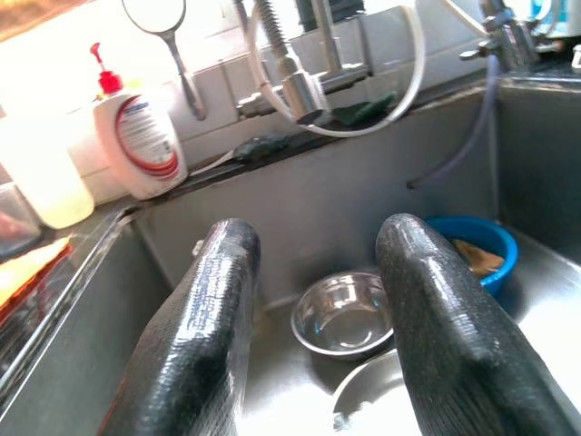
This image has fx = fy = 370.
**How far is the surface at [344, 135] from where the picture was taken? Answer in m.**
0.451

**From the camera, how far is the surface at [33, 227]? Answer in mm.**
471

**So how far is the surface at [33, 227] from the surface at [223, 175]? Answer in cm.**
26.1

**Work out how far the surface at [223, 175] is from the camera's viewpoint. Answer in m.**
0.477

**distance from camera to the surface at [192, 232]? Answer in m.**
0.489

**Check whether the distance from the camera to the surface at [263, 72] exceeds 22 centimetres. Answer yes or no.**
yes

